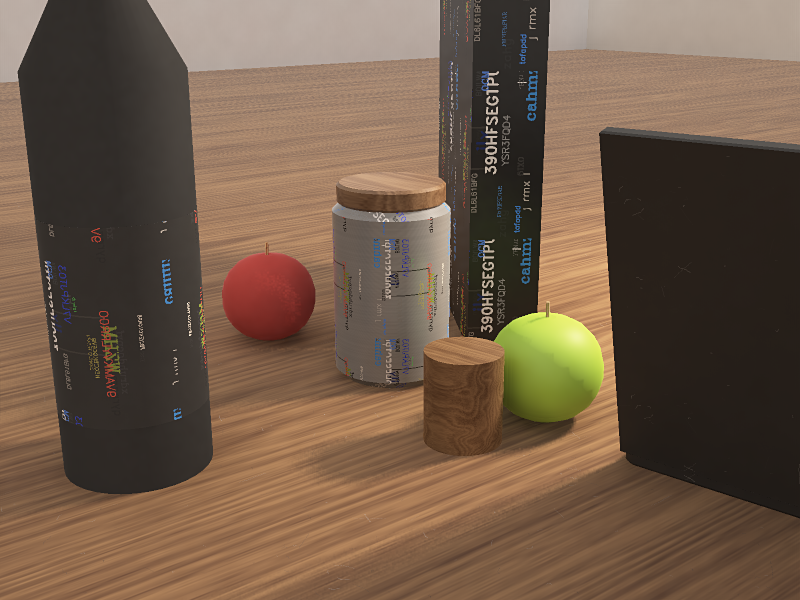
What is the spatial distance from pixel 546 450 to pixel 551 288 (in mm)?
350

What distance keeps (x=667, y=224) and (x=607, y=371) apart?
25.7 cm

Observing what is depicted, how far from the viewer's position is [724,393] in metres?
0.52

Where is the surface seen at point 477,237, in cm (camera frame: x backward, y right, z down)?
(-75.8, 6.0, -4.8)

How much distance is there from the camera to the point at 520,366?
0.62m

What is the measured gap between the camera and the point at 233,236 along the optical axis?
1.14 metres

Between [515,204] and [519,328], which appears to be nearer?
[519,328]

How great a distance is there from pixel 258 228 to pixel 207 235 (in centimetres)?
6.5

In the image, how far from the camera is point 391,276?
2.218 feet

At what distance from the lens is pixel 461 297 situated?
808 millimetres

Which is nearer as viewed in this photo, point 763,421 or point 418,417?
point 763,421

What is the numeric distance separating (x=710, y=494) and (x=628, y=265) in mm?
143

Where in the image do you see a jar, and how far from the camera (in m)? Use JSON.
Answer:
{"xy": [389, 275], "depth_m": 0.676}

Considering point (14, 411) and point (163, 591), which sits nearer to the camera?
point (163, 591)

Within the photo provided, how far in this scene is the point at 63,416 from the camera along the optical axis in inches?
22.08

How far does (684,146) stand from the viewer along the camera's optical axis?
47.1 cm

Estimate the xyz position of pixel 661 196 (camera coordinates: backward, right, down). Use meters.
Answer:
(-0.492, 0.131, -0.052)

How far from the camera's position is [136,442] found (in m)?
0.55
